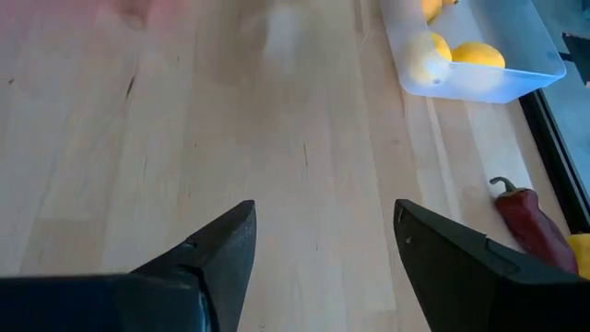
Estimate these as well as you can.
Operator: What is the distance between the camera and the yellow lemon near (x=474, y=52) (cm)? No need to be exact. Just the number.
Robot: 35
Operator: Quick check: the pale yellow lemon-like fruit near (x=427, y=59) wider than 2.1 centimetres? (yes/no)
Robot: yes
